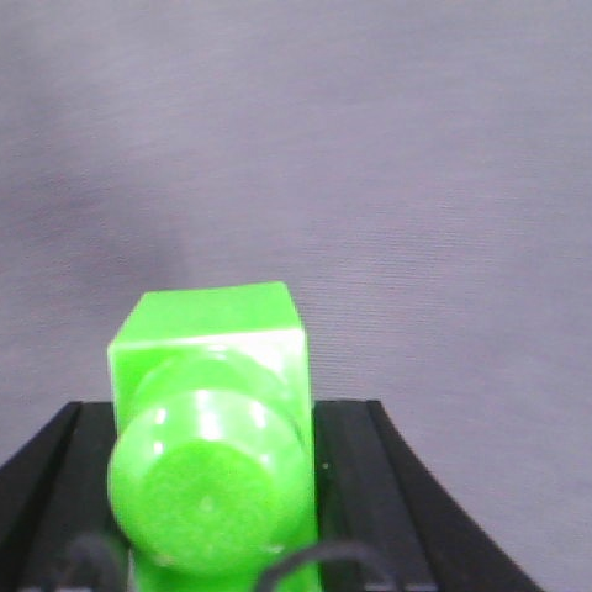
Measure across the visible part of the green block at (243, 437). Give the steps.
Physical span: about 2.9 cm
Edge pixels: (118, 442), (311, 435)
Span in pixels = sqrt((311 - 118)^2 + (442 - 435)^2) = 193 px
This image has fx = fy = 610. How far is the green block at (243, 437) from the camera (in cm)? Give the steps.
Distance from the camera = focal length * physical span / span in pixels = 610 * 2.9 / 193 = 9.2 cm
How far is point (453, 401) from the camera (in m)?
0.233
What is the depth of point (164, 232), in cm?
23.3
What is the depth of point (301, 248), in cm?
23.4
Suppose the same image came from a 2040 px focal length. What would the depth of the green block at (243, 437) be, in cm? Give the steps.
Distance from the camera = focal length * physical span / span in pixels = 2040 * 2.9 / 193 = 30.7 cm
